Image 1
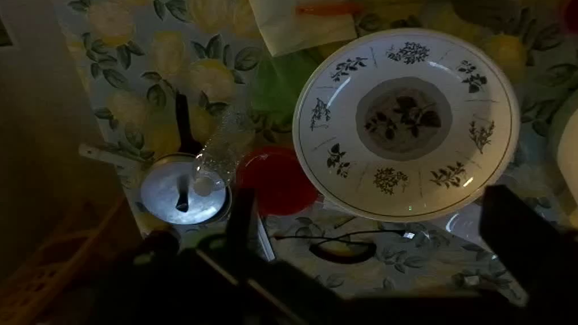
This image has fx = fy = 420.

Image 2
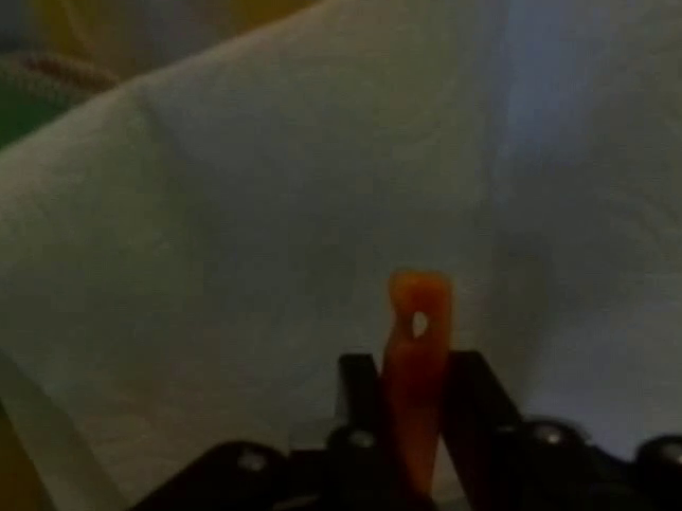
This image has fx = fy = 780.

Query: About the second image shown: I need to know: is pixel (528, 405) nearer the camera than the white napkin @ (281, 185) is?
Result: No.
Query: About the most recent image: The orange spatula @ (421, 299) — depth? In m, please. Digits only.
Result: 0.156
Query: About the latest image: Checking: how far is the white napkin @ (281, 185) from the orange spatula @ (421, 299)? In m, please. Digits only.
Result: 0.036
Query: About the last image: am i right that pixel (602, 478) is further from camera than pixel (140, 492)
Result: No.
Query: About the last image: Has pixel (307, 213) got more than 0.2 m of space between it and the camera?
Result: No.
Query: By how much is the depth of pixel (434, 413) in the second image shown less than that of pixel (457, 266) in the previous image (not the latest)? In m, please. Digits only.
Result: 0.688
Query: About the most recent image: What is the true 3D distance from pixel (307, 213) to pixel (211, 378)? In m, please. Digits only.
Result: 0.046
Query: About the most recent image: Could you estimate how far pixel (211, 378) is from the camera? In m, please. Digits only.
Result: 0.176
